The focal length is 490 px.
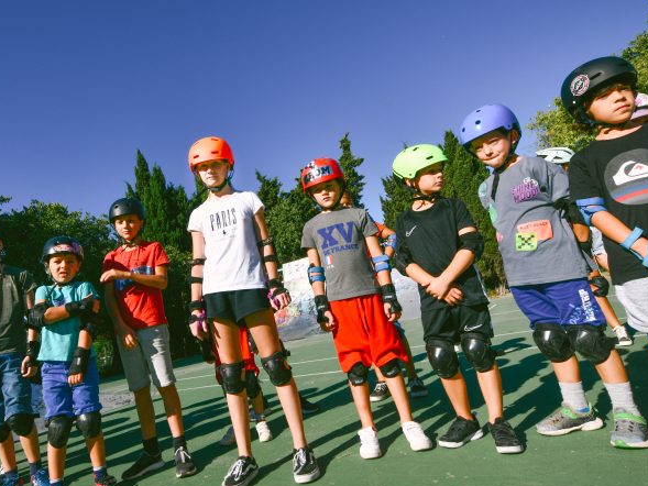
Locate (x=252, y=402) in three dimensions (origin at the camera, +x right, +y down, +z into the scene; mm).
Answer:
(-763, 1646, 4993)

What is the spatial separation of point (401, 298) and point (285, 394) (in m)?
16.9

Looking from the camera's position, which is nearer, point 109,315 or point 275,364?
point 275,364

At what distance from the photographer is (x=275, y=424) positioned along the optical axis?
5036 millimetres

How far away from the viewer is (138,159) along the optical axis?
120 ft

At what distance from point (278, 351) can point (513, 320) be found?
29.8ft

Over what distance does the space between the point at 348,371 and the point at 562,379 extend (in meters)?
1.37

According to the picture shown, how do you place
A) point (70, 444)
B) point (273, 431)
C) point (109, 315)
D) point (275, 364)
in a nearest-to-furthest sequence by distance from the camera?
point (275, 364) < point (109, 315) < point (273, 431) < point (70, 444)

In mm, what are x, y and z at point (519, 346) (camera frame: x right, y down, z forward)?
(2655, 1454, 7492)

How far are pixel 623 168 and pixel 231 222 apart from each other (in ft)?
7.82

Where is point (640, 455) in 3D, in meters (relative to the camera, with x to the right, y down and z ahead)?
(1.62, 1.12, 2.93)

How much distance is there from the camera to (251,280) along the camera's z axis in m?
3.44

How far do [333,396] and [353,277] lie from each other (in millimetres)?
2924

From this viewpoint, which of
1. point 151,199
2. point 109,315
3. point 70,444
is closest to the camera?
point 109,315

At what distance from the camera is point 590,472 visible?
9.04 ft

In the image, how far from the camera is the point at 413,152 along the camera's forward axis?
12.6 feet

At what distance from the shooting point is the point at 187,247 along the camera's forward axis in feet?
106

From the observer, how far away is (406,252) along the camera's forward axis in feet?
12.5

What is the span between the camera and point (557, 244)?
11.1 feet

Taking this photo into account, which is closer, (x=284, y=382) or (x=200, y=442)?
(x=284, y=382)

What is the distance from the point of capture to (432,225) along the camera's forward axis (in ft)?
12.2

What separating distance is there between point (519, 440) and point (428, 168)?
1.88 m

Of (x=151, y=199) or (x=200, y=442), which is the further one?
(x=151, y=199)
